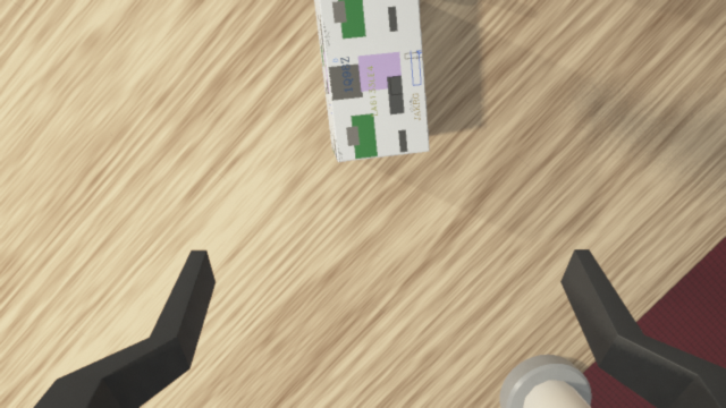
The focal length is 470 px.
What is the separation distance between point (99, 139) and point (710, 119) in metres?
0.55

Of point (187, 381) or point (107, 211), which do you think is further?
point (187, 381)

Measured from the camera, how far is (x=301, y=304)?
0.44m

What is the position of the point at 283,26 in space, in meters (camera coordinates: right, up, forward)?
(-0.065, 0.144, 0.382)

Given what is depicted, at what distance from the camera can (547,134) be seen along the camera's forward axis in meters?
0.43

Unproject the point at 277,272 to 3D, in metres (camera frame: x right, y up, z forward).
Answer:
(-0.078, -0.063, 0.428)

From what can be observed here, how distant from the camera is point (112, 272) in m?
0.41

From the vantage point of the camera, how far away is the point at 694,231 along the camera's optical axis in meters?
0.47

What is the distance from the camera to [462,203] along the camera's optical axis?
1.420 ft

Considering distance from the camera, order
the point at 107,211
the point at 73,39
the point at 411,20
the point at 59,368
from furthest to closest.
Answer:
the point at 59,368 > the point at 107,211 > the point at 73,39 > the point at 411,20

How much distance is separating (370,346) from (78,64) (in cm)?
35.0

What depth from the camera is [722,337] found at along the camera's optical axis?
5.009 feet

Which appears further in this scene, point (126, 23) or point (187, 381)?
point (187, 381)

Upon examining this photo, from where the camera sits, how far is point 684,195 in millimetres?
456

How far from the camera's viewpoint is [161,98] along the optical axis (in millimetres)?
384

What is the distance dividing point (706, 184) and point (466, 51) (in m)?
0.27

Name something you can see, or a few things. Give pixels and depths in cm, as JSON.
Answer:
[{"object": "box", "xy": [373, 77], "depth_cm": 31.3}]
